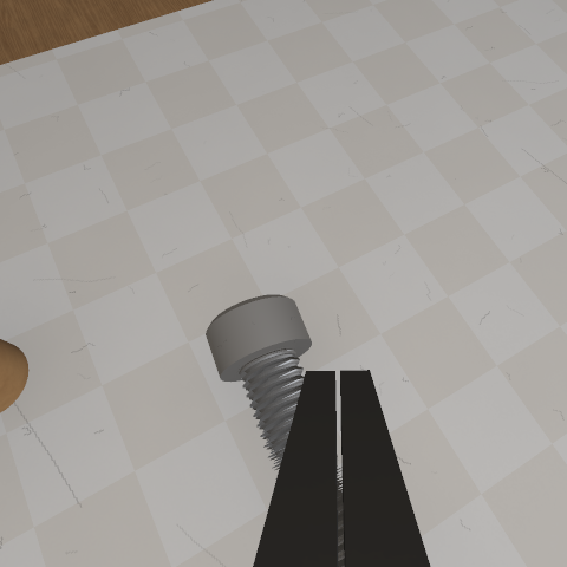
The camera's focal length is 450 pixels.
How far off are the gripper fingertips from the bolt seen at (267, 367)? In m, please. It measures 0.045 meters.
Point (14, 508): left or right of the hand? Looks like left.
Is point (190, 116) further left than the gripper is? yes
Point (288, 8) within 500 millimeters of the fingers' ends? yes
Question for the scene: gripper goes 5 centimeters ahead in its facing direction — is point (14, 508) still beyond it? no
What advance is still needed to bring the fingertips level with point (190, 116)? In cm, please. About 13.2 centimeters.
